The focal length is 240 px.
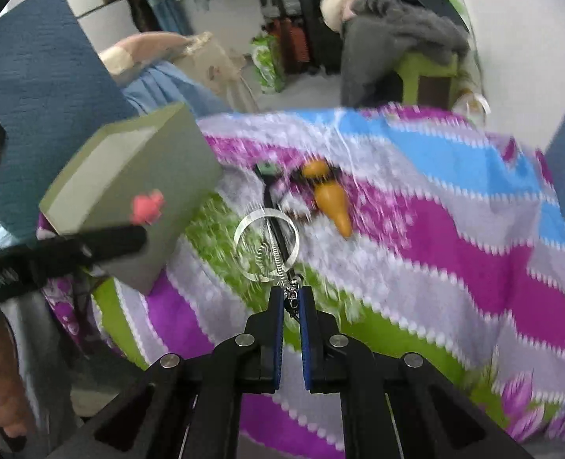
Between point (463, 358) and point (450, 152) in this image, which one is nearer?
point (463, 358)

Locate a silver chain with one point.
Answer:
[286,283]

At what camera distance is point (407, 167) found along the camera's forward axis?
20.9cm

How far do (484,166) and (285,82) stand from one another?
1483 millimetres

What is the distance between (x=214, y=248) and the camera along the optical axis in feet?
0.736

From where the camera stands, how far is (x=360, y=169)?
0.246 m

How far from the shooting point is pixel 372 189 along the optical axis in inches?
9.09

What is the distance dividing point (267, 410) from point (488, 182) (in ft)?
0.961

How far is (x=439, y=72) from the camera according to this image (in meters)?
0.423

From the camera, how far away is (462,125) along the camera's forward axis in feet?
0.700

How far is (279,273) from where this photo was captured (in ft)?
0.653

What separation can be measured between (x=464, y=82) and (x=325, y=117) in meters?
0.567

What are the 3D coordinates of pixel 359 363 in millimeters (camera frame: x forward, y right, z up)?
(65, 24, -42)

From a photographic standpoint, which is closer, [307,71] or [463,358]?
[463,358]

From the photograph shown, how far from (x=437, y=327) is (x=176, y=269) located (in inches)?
9.04

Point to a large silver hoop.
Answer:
(266, 246)

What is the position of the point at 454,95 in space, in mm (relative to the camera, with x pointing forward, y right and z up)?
(505, 516, 406)

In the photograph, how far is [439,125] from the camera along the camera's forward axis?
0.232m

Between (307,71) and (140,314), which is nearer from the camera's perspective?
(140,314)
